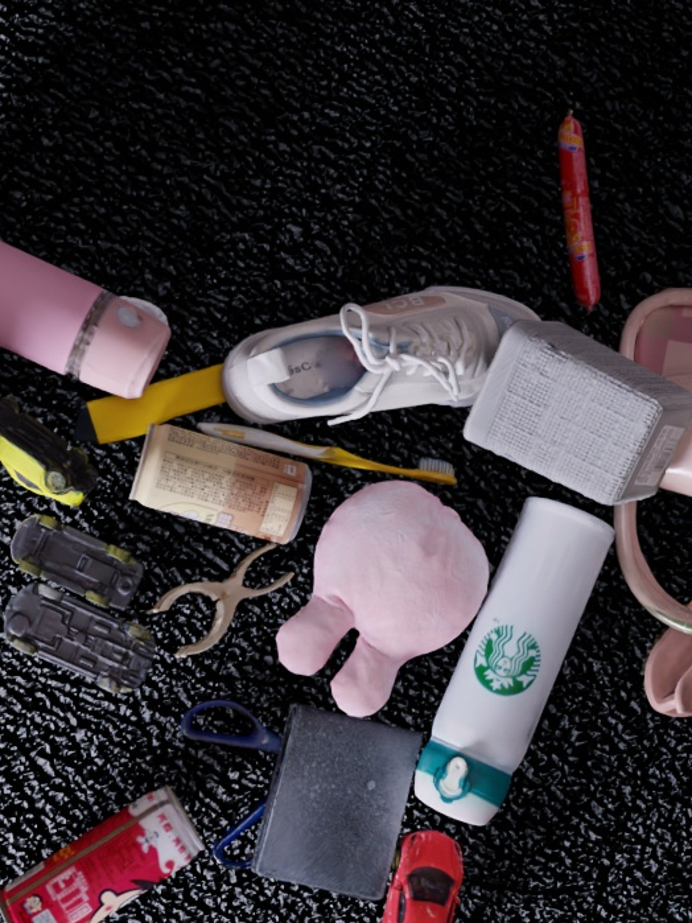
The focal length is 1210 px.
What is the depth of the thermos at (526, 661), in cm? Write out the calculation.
Edge pixels: (573, 508), (445, 816)
Actual size across the view: about 23.0 cm
Apparent size = sqrt((573 - 445)^2 + (816 - 508)^2) = 334 px
Distance = focal length * actual size / apparent size = 1210 * 23.0 / 334 = 83.3 cm
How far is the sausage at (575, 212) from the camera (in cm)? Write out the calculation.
Edge pixels: (566, 114), (588, 311)
Actual size across the view: about 14.7 cm
Apparent size = sqrt((588 - 566)^2 + (311 - 114)^2) = 198 px
Distance = focal length * actual size / apparent size = 1210 * 14.7 / 198 = 89.8 cm
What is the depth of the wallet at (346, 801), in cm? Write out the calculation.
Edge pixels: (356, 718), (316, 889)
Actual size across the view: about 12.1 cm
Apparent size = sqrt((356 - 316)^2 + (889 - 718)^2) = 176 px
Distance = focal length * actual size / apparent size = 1210 * 12.1 / 176 = 83.2 cm
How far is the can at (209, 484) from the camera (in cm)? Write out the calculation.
Edge pixels: (139, 461), (305, 509)
Actual size across the view: about 11.9 cm
Apparent size = sqrt((305 - 139)^2 + (509 - 461)^2) = 173 px
Distance = focal length * actual size / apparent size = 1210 * 11.9 / 173 = 83.2 cm
